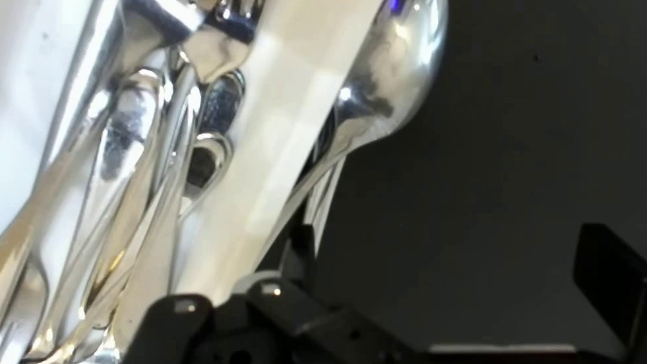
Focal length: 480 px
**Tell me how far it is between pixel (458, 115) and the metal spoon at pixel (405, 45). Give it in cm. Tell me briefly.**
The real-world distance between pixel (458, 115) and the metal spoon at pixel (405, 45) is approximately 4.4 cm.

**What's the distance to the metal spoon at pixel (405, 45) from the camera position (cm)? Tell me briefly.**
The metal spoon at pixel (405, 45) lies at roughly 18.2 cm from the camera.

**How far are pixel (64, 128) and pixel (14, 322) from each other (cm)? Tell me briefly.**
The vector from pixel (64, 128) to pixel (14, 322) has a length of 7.6 cm.

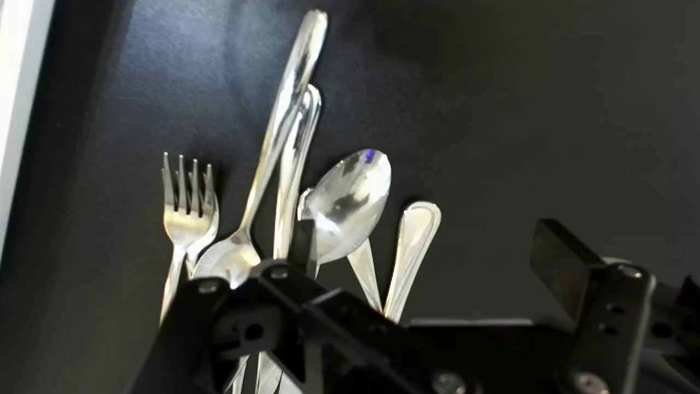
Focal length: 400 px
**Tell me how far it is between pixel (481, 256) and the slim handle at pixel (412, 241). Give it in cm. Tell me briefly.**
The real-world distance between pixel (481, 256) and the slim handle at pixel (412, 241) is approximately 4.7 cm.

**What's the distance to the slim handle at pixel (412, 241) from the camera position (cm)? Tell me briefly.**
The slim handle at pixel (412, 241) lies at roughly 23.9 cm from the camera.

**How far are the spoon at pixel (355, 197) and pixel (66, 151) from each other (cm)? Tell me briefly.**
The vector from the spoon at pixel (355, 197) to pixel (66, 151) has a length of 15.2 cm.

